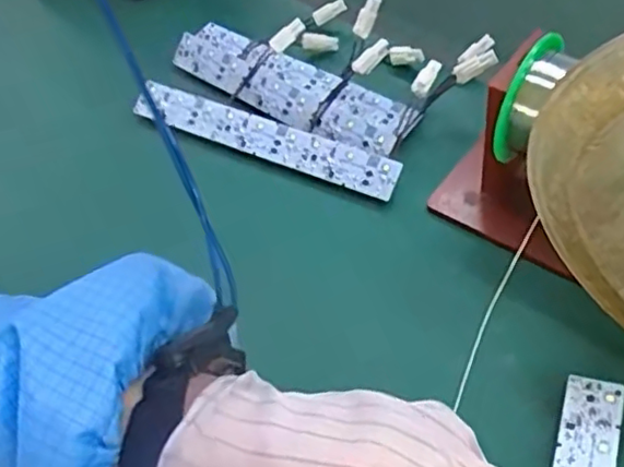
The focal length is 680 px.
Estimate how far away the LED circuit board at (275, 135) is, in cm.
42.6
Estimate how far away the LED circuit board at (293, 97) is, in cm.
45.3
